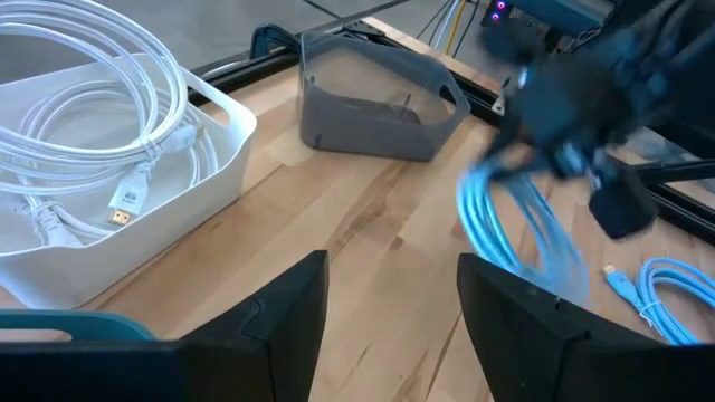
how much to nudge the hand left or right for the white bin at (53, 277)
left by 19.0 cm
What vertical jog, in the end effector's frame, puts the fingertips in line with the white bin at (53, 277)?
down by 5.5 cm
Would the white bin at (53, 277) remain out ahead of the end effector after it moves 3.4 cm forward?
yes
